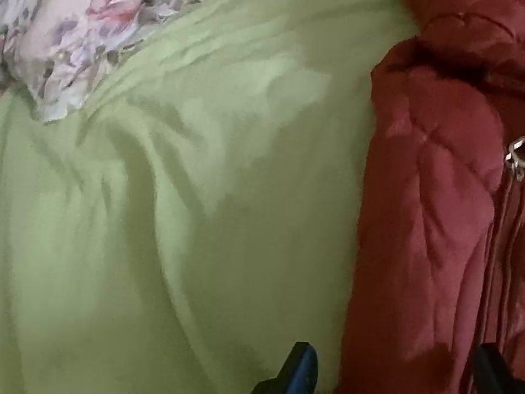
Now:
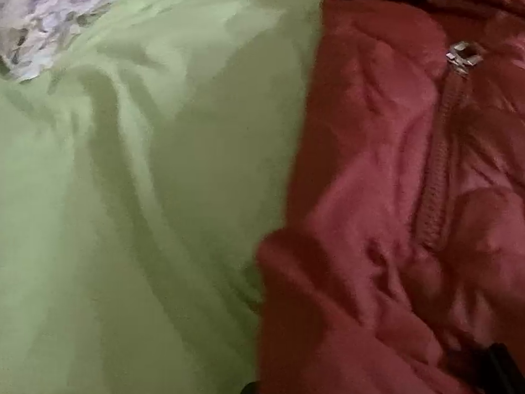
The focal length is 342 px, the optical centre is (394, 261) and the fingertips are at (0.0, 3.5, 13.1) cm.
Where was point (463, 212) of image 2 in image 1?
[511, 359]
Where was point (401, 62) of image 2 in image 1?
[459, 173]
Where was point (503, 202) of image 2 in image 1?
out of view
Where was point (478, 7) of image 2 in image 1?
out of view
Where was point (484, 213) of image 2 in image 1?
out of view
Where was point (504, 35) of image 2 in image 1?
out of view
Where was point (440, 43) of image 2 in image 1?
[497, 140]
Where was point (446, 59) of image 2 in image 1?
[504, 163]
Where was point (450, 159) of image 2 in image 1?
[503, 295]
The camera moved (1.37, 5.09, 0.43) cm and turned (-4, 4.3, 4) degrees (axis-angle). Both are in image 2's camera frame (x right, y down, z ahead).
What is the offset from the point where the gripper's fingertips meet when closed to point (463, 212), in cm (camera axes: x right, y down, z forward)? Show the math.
In image 1: (511, 359)
Lens distortion: noticeable, but triangulation still works here
With the camera's turn undone = (511, 359) rotated by (4, -4.3, -4) degrees = (487, 325)
Parallax in y = 325 - 212 = 113 px
Pixels from centre = 325 - 261 = 64 px
Depth = (focal length * move down - pixels from centre * move ahead) / parallax = (342 * 5.09 - 64 * 0.43) / 113 = (1740.78 - 27.52) / 113 = 1713.26 / 113 = 15.2 cm
Right of the camera = (x - centre x) * depth / focal length = (463 - 394) * 15.2 / 342 = 3.1 cm
Down from the camera = (y - centre y) * depth / focal length = (212 - 261) * 15.2 / 342 = -2.2 cm
Offset = (right, down, depth) - fingertips = (3.1, -2.2, 15.2) - (0.0, 3.5, 13.1) = (3.1, -5.7, 2.1) cm
Would the fingertips close on that exact spot? no
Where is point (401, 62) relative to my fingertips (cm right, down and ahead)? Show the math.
In image 1: (459, 173)
Lens distortion: too large to triangulate
Depth ≈ 16.7 cm
Right of the camera ≈ 0.4 cm
Down from the camera ≈ -11.1 cm
Offset = (right, down, depth) - fingertips = (0.4, -11.1, 16.7) - (0.0, 3.5, 13.1) = (0.4, -14.6, 3.6) cm
Would the fingertips close on that exact spot? no
